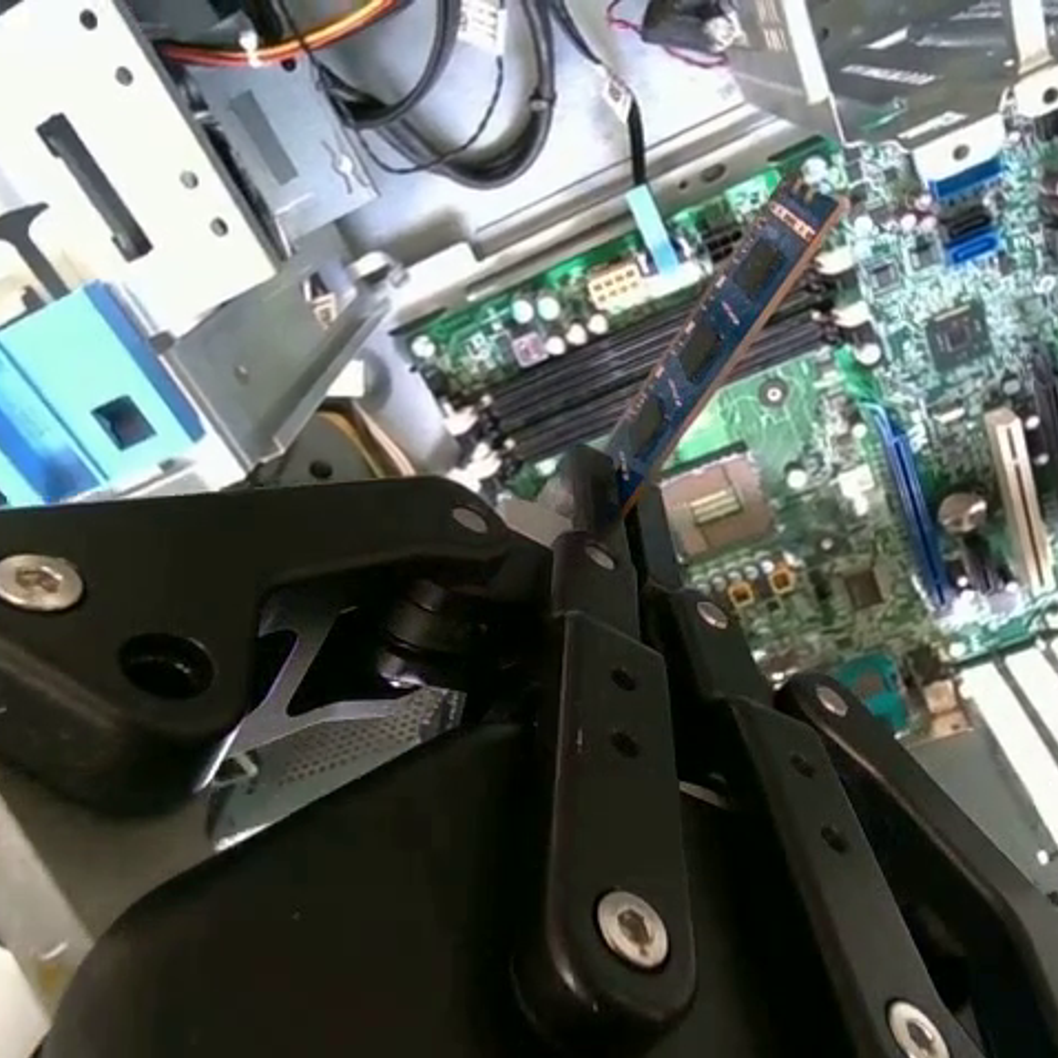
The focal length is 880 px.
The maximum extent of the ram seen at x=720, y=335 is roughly 2.1 inches.
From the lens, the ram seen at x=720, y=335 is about 5.5 inches away.
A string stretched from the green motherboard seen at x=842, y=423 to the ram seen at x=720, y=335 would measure 9.0 inches.
